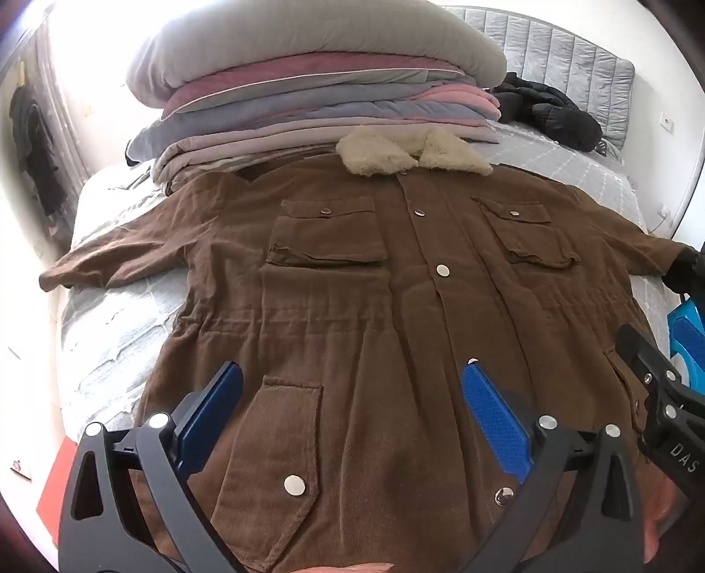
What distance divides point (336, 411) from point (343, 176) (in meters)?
0.391

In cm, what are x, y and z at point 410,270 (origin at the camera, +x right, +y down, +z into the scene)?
(6.8, -2.1, 30.3)

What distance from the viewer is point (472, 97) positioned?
558 mm

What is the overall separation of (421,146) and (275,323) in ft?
1.536

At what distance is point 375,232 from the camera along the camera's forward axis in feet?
1.147

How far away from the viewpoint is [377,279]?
29.3 cm

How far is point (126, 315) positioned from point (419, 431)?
350 millimetres

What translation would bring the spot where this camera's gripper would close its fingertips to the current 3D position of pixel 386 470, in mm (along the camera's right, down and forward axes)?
(27, 94, 30)

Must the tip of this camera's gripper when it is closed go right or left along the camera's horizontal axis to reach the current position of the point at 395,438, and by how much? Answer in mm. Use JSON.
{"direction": "right", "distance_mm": 35}

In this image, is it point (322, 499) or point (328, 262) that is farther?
point (328, 262)

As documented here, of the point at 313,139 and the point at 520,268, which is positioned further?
the point at 313,139

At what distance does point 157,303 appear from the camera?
0.276 m

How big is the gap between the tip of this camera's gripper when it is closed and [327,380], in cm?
9.9

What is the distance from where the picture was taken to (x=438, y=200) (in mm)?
395

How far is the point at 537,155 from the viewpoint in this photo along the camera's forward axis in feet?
1.925

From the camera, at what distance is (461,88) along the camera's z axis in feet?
1.817

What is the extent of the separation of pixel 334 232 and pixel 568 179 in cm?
64.7

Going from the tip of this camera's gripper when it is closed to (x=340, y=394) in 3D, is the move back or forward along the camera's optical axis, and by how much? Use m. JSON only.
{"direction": "forward", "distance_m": 0.077}

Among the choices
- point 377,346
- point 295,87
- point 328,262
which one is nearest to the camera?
point 377,346

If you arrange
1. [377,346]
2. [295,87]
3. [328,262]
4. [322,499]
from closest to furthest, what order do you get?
[322,499], [377,346], [328,262], [295,87]

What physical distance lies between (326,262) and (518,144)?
766mm

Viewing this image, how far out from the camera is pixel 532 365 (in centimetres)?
21.1

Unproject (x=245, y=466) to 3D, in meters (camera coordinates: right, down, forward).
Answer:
(-0.080, 0.136, 0.165)

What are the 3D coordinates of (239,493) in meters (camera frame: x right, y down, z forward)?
(-0.083, 0.155, 0.150)

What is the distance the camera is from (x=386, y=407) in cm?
19.7

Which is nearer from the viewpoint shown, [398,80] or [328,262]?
[328,262]

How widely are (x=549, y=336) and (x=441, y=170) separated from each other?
36.9cm
